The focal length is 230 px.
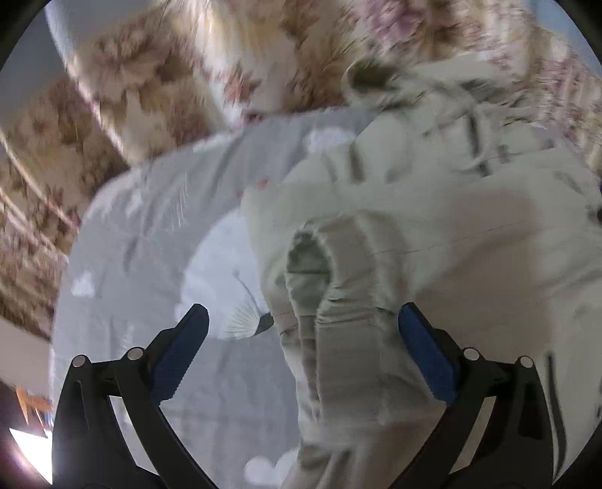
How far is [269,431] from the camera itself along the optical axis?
0.112m

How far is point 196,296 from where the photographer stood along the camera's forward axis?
17.0cm

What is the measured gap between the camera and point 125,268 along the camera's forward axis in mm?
199

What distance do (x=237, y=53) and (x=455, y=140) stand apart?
261 millimetres

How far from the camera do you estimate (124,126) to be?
24.9cm

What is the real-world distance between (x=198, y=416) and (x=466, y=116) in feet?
1.145

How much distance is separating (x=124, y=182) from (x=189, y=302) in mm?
277

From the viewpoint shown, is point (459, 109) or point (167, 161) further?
point (167, 161)

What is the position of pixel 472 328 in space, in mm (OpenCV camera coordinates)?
(99, 50, 101)

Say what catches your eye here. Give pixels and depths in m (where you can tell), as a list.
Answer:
- grey bed sheet (151, 233): 0.216 m
- pale cream padded jacket (433, 233)

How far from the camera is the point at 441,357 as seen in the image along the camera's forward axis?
64 millimetres

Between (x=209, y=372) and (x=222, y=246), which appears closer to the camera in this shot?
(x=209, y=372)

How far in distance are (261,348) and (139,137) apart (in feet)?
1.193

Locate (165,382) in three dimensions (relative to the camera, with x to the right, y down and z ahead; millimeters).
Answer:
(-49, 50, 61)

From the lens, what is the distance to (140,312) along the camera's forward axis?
0.170 m

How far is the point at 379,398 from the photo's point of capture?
0.083m

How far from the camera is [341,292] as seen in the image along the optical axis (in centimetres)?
10.3
